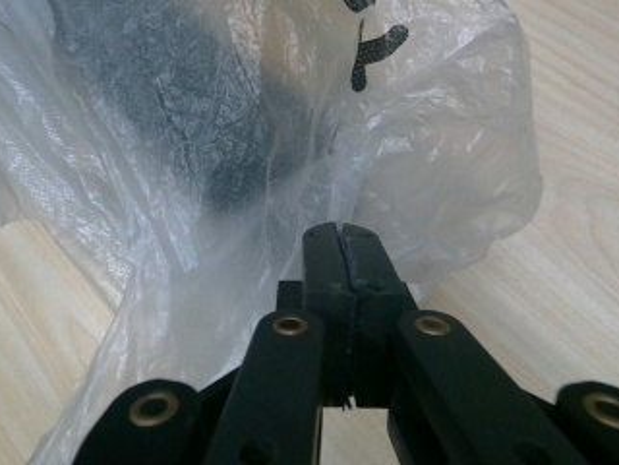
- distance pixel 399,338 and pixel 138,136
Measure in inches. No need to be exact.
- 6 in
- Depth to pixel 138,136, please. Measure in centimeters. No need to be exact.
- 18 cm
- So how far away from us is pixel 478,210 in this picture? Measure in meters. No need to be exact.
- 0.17 m
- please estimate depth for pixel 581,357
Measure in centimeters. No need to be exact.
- 16 cm
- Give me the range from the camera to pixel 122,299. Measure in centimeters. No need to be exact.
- 18 cm
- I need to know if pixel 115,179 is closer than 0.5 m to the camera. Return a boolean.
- true
